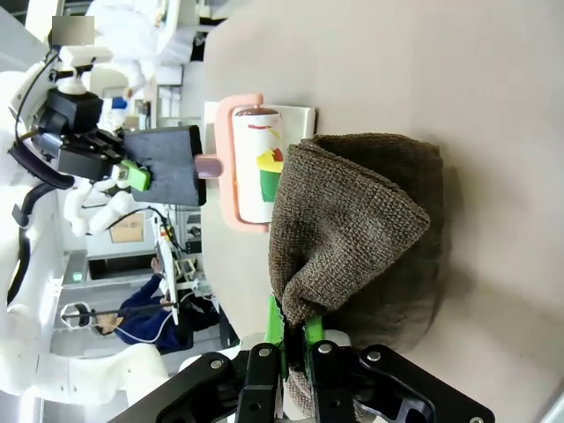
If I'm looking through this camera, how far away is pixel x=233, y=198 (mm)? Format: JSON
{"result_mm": 302}
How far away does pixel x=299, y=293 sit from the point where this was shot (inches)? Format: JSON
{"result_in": 4.8}
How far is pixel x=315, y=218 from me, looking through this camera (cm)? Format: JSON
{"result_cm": 12.0}
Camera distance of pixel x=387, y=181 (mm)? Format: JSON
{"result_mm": 110}
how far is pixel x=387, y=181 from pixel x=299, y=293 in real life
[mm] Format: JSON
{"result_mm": 53}
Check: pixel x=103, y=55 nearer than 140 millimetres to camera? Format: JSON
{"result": false}
